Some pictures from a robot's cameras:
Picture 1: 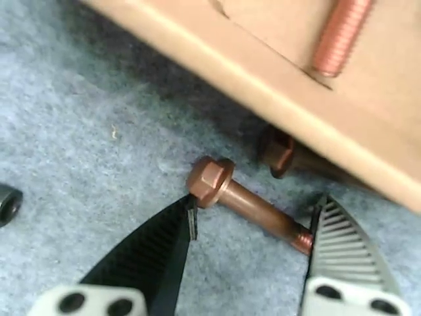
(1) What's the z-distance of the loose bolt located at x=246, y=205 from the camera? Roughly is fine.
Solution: 11 cm
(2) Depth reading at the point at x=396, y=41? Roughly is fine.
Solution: 8 cm
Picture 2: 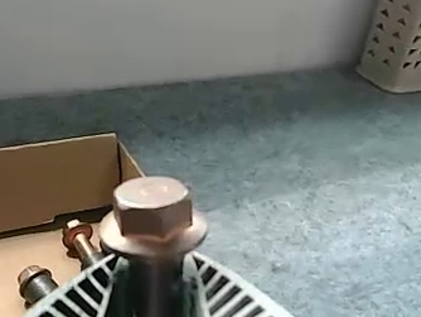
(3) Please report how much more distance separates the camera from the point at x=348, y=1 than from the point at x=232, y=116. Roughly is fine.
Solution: 10 cm
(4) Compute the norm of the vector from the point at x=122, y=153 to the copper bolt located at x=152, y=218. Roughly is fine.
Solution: 28 cm
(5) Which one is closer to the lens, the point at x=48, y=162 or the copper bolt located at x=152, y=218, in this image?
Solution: The copper bolt located at x=152, y=218
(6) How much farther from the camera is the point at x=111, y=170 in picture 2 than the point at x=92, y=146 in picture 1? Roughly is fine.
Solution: 28 cm
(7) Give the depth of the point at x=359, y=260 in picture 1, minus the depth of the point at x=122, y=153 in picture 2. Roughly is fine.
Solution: -30 cm
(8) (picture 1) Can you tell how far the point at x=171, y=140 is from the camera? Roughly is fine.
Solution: 11 cm
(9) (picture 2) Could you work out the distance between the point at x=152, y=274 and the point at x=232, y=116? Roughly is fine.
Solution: 44 cm
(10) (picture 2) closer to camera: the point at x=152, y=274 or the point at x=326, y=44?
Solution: The point at x=152, y=274
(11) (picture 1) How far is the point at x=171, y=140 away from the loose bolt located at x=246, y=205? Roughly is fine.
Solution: 4 cm
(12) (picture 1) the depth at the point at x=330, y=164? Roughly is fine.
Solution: 9 cm
